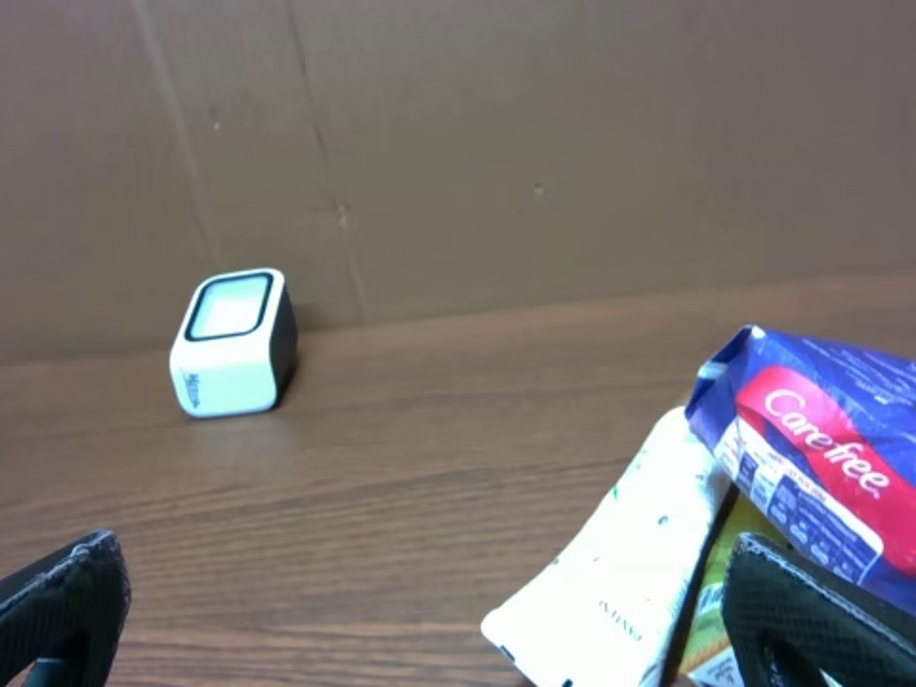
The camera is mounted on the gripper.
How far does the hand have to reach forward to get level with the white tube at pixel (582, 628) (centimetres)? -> 10.2 centimetres.
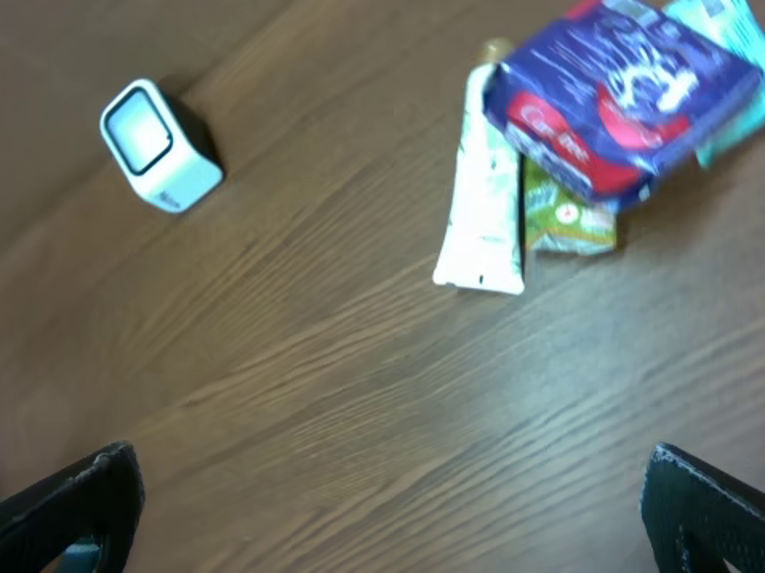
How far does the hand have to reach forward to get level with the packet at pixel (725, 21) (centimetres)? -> 34.2 centimetres.
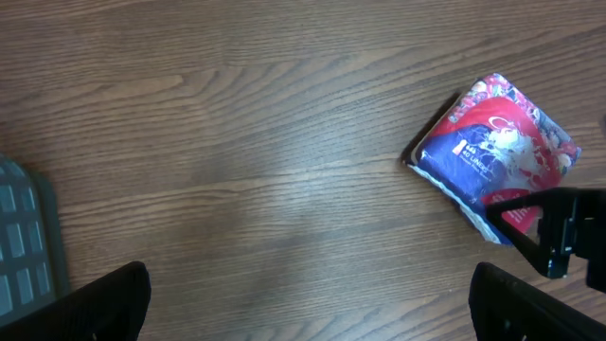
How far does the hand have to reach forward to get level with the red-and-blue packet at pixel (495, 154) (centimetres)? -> 20.5 centimetres.
